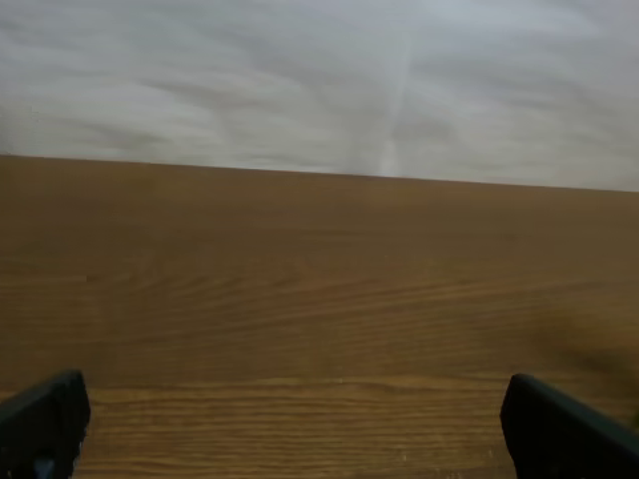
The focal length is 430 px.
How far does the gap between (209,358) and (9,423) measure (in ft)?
0.825

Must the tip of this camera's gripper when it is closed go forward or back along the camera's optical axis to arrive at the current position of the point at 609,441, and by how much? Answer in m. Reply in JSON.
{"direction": "back", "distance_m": 0.029}

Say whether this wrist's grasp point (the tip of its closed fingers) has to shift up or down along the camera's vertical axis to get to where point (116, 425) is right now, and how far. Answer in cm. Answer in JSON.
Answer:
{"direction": "down", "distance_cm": 7.9}

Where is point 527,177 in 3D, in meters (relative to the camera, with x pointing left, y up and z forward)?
(-0.338, 0.101, 0.723)

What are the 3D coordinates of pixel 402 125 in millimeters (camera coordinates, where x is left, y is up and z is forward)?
(-120, 165, 634)

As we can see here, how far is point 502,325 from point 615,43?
0.480m

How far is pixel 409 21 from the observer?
55.7cm

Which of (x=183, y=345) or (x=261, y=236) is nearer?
(x=183, y=345)

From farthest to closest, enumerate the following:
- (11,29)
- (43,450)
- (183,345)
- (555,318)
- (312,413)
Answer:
1. (11,29)
2. (555,318)
3. (183,345)
4. (312,413)
5. (43,450)

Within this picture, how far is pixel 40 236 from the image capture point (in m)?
0.406

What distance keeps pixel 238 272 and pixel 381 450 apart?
20.5 cm

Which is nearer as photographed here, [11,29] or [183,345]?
[183,345]

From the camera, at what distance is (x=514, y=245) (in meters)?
0.541

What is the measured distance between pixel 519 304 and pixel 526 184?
0.358m

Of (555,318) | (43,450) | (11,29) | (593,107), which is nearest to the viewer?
(43,450)

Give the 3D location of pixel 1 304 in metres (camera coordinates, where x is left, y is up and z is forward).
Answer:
(0.252, -0.051, 0.324)

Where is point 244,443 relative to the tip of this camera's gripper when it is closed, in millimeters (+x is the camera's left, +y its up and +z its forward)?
(40, -91, 167)

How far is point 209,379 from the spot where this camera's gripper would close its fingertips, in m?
0.223

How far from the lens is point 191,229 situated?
46.1cm

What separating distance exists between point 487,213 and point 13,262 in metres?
0.565

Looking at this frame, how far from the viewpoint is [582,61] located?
0.630m

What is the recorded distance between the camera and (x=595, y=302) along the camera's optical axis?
1.514ft

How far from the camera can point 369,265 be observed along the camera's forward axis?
0.456 meters

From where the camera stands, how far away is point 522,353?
0.377 meters

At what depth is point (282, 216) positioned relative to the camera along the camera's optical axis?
0.516m

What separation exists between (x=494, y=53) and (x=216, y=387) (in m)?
0.562
